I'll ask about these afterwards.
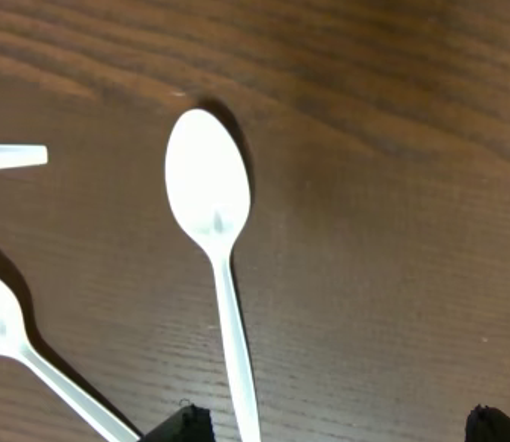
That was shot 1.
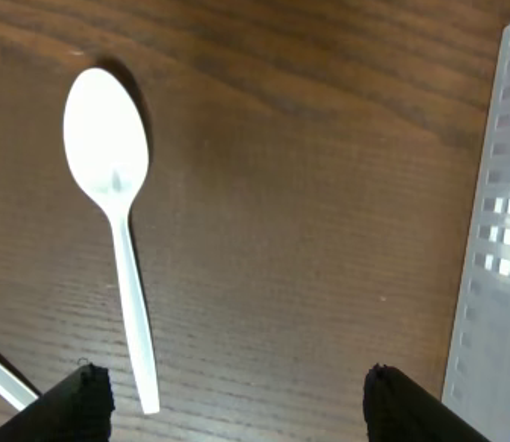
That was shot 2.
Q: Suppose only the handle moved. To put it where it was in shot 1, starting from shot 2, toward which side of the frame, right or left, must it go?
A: right
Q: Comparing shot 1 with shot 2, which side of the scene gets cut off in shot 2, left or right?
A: left
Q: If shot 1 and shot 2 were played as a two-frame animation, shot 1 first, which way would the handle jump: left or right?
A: left
